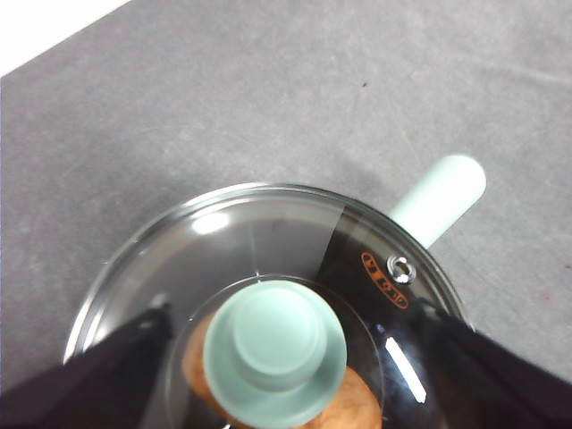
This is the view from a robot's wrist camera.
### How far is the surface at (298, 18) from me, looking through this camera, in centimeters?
47.8 centimeters

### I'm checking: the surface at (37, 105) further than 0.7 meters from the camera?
nope

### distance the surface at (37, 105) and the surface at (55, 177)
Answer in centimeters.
9.2 centimeters

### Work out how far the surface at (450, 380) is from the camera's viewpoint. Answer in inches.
3.8 inches

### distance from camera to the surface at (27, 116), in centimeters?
39.2 centimeters

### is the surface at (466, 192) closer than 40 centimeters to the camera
yep

